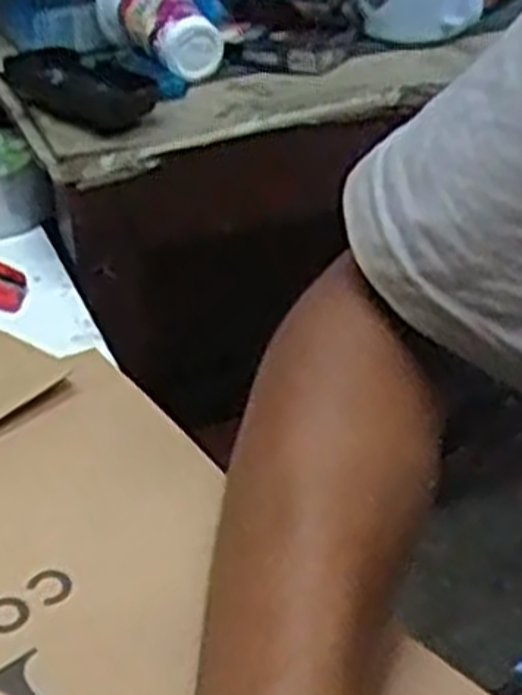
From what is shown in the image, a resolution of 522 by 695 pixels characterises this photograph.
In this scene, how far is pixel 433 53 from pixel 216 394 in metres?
0.297

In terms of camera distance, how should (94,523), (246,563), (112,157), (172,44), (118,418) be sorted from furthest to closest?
(172,44)
(112,157)
(118,418)
(94,523)
(246,563)

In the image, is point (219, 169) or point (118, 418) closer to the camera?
point (118, 418)

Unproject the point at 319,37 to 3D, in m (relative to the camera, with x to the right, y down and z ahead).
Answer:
(0.040, -0.218, 0.816)

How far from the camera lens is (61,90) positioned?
73.4cm

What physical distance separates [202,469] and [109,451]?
44mm

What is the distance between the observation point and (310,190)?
73.9cm

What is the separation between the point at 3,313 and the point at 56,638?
1.103 ft

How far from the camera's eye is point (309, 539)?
355mm

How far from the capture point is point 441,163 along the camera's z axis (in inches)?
15.39

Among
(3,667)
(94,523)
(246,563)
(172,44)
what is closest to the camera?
(246,563)

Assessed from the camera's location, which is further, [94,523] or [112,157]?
[112,157]

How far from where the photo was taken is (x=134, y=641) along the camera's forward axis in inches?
16.05

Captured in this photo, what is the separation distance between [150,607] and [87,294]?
1.059 feet

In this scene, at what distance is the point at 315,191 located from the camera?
29.19 inches

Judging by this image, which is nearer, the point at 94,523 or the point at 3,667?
the point at 3,667

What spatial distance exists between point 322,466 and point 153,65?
0.451 metres

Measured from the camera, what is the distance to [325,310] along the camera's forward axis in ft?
1.451

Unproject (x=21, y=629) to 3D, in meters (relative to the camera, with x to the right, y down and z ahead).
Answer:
(-0.090, 0.106, 0.412)

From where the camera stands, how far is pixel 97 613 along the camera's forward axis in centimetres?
41.8

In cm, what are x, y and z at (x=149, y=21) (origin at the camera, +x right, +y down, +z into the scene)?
(-7.7, -22.3, 78.7)

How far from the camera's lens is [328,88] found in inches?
31.09

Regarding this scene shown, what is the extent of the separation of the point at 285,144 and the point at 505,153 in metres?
0.371
